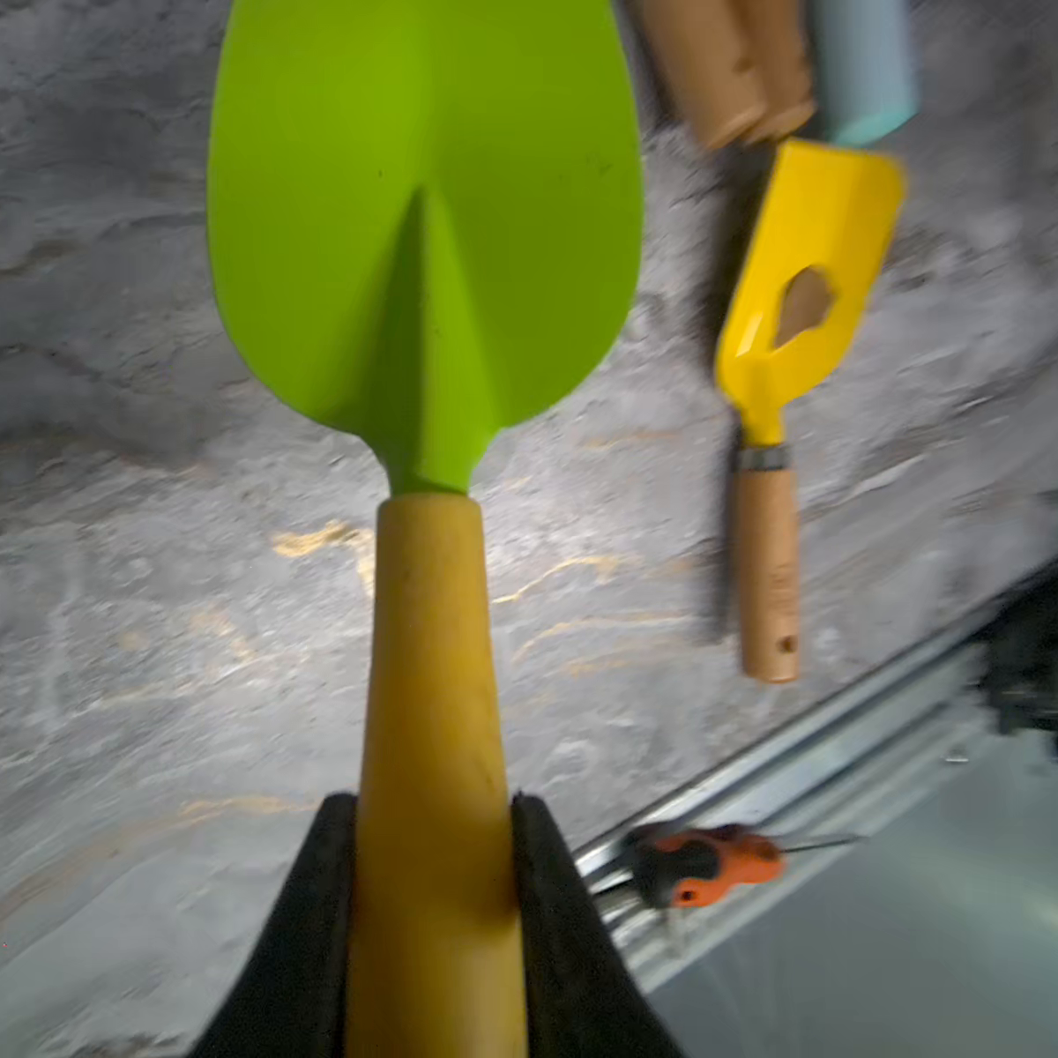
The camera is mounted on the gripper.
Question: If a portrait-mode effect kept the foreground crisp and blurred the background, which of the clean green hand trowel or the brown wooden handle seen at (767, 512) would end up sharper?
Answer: the clean green hand trowel

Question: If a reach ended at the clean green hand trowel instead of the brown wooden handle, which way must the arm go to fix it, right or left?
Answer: right

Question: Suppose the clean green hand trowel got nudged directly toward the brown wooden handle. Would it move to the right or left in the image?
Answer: right

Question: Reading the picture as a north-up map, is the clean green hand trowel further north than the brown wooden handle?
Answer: yes

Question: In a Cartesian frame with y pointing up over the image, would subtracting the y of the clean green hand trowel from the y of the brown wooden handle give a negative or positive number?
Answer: negative

